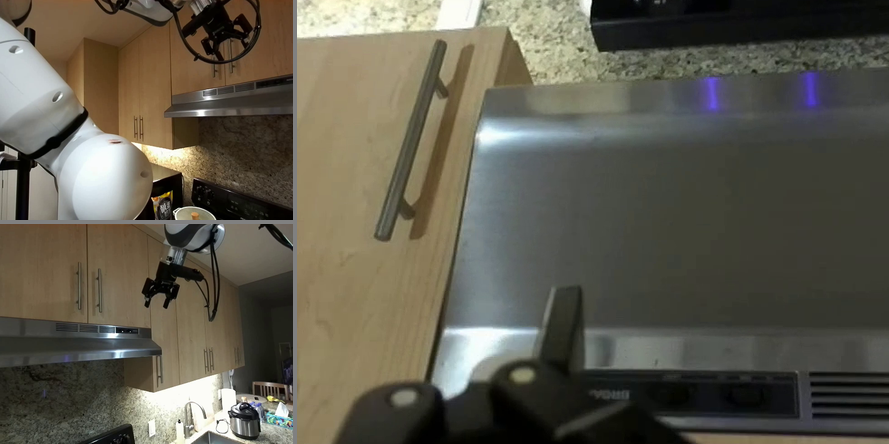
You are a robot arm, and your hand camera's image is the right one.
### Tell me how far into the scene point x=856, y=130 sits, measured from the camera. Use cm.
About 33.0cm from the camera.

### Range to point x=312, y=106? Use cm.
Looks like 62.4cm.

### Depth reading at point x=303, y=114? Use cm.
Point x=303, y=114 sits about 62.1cm away.

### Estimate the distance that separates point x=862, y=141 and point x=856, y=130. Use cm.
About 0.7cm apart.

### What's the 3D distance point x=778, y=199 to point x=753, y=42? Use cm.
I get 65.1cm.

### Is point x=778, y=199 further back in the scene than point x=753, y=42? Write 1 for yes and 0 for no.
0

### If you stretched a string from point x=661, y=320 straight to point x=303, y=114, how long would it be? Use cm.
~38.9cm

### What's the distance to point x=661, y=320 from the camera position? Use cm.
About 43.8cm from the camera.

